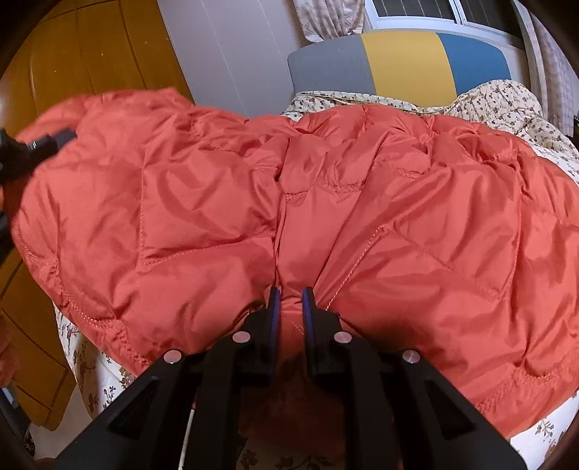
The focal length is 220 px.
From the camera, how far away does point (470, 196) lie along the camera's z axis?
124mm

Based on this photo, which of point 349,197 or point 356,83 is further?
point 356,83

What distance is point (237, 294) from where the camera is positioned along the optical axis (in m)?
0.12

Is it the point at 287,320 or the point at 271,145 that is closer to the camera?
the point at 287,320

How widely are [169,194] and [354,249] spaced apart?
0.424ft

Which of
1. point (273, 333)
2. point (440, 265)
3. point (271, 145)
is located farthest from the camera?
point (271, 145)

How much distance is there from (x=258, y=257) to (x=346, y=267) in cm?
5.4

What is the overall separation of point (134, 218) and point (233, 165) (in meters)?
0.09

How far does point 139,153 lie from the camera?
0.461ft

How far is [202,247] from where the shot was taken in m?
0.14

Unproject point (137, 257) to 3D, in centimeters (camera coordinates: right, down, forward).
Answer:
(-10.1, 1.0, 12.4)

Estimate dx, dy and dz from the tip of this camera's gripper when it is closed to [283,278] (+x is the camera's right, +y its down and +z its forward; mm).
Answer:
(-4, -14, 7)

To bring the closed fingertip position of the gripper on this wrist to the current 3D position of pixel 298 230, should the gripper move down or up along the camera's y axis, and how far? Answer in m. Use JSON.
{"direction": "up", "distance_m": 0.044}

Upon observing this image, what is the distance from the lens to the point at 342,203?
0.486 ft

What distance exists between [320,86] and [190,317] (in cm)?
106.3

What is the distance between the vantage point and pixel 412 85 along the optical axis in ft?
2.15

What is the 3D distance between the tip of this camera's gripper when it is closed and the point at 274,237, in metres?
0.05

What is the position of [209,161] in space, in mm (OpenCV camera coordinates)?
(-61, -61, 155)

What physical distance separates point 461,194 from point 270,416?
0.19 metres

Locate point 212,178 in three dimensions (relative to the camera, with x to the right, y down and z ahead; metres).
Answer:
(-0.055, -0.046, 0.151)

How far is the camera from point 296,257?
5.51 inches

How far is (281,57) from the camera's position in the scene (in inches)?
40.07

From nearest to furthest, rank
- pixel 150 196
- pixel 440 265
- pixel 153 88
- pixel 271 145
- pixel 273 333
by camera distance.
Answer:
pixel 273 333, pixel 440 265, pixel 150 196, pixel 271 145, pixel 153 88

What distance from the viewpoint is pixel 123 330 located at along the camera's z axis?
4.08 inches

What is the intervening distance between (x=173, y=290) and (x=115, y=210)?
0.252ft

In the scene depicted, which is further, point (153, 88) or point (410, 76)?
point (153, 88)

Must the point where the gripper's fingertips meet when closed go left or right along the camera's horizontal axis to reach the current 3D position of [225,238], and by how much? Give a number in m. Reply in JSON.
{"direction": "left", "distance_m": 0.042}
